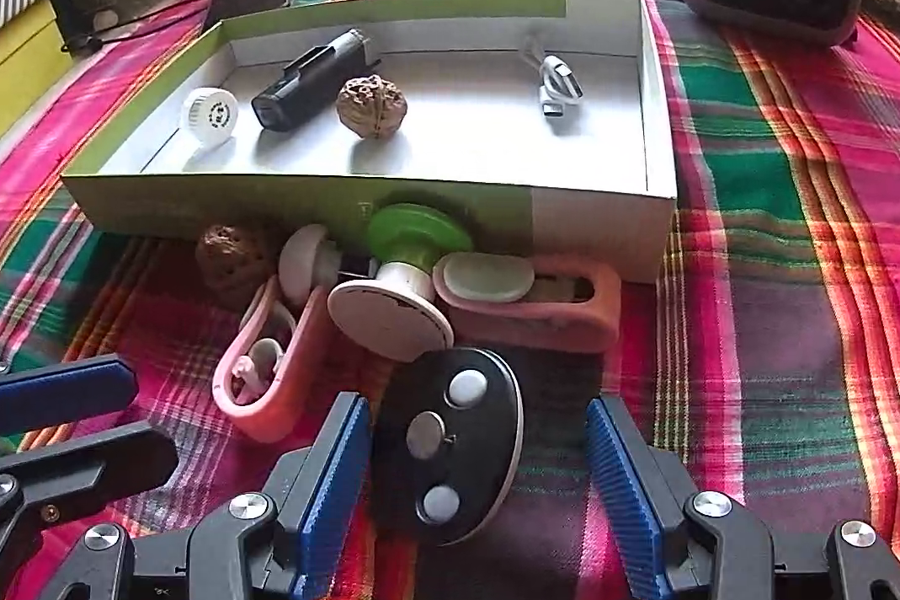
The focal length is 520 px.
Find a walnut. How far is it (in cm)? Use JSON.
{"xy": [372, 106], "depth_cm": 18.6}
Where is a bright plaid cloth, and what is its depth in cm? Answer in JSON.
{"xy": [877, 323], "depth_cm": 12.5}
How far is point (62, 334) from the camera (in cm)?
15.8
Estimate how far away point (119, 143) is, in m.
0.20
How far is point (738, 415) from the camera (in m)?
0.12
